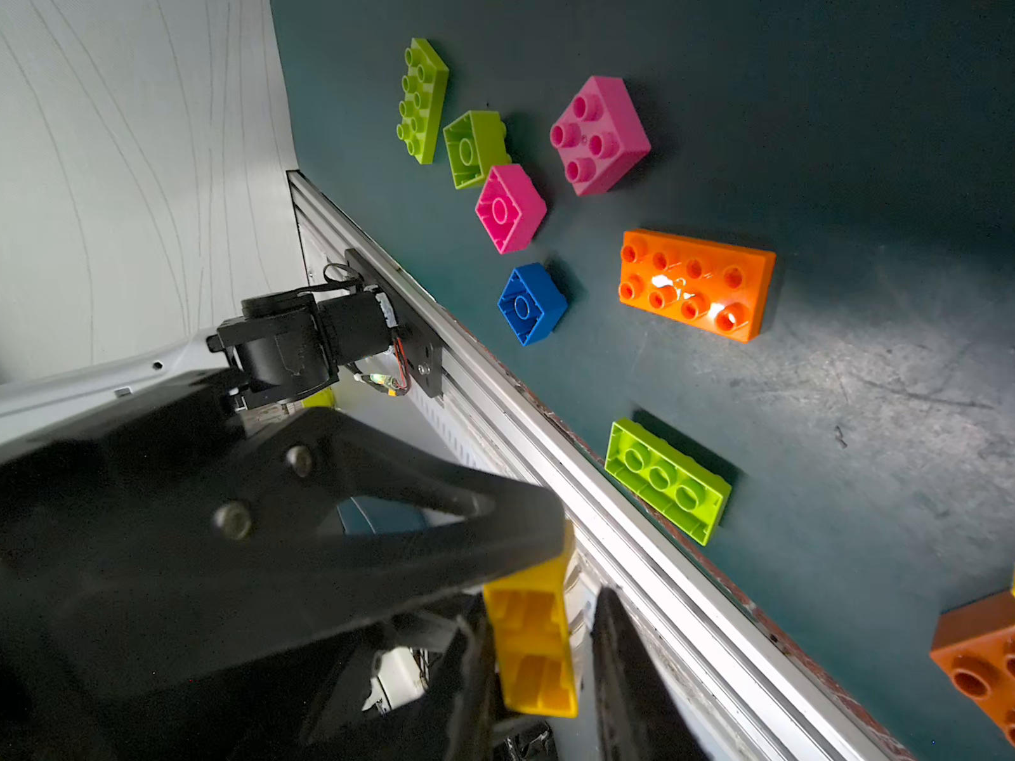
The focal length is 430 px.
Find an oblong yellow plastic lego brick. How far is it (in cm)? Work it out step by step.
Location: (531, 651)
Opposite edges: (489, 620), (566, 618)
Size in pixels = sqrt((566 - 489)^2 + (620 - 618)^2) = 77 px
Actual size ≈ 1.6 cm
Depth = focal length * actual size / size in pixels = 430 * 1.6 / 77 = 8.9 cm
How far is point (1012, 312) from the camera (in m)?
0.12
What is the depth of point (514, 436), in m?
0.33
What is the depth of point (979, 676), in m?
0.13
